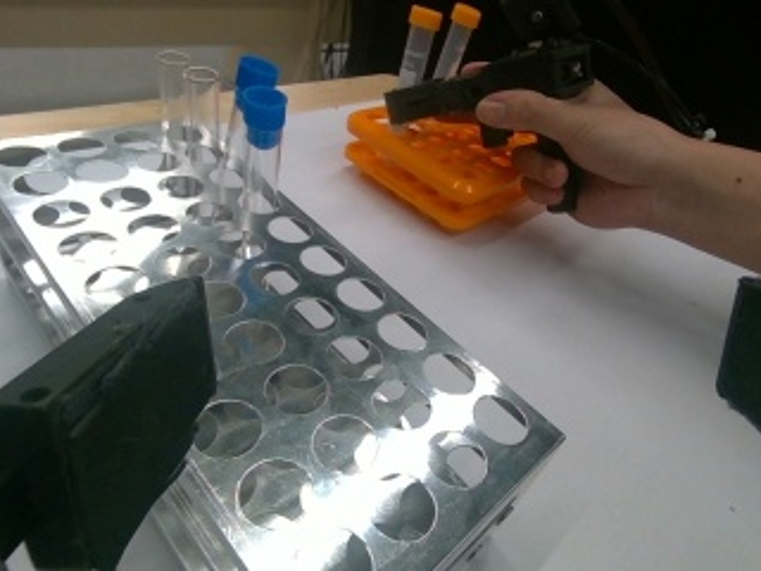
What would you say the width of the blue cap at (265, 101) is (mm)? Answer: 15 millimeters.
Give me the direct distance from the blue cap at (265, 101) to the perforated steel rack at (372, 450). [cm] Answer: 13.6 centimeters.
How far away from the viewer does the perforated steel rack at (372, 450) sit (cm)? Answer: 14.8 centimeters.
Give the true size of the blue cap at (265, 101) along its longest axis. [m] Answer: 0.023 meters.
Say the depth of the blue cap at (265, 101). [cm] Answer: 19.8 centimeters.
